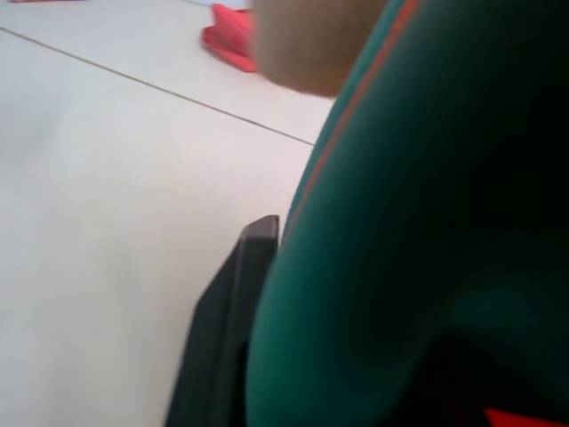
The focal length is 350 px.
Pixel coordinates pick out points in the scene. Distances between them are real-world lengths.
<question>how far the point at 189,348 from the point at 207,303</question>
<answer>Estimated: 0.009 m.</answer>
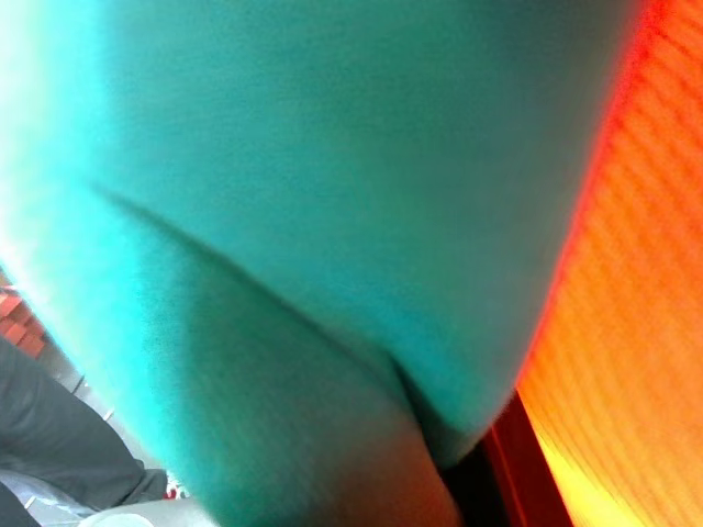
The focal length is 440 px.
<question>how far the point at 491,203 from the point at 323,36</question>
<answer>Estimated: 0.030 m.</answer>
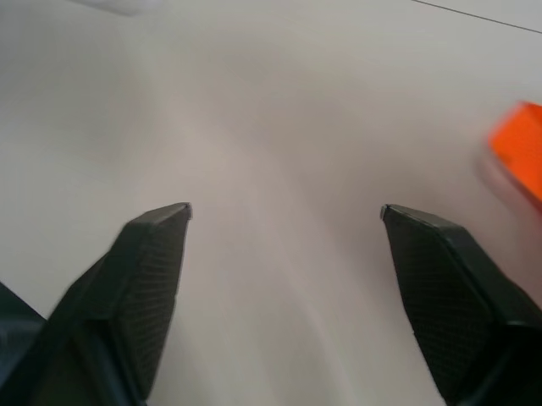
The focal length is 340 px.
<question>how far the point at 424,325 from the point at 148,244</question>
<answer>Estimated: 0.063 m.</answer>
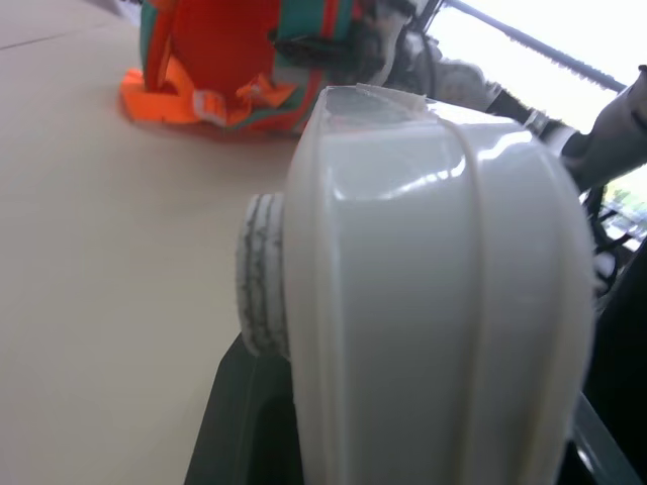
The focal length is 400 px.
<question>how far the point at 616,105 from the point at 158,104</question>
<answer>Estimated: 0.381 m.</answer>
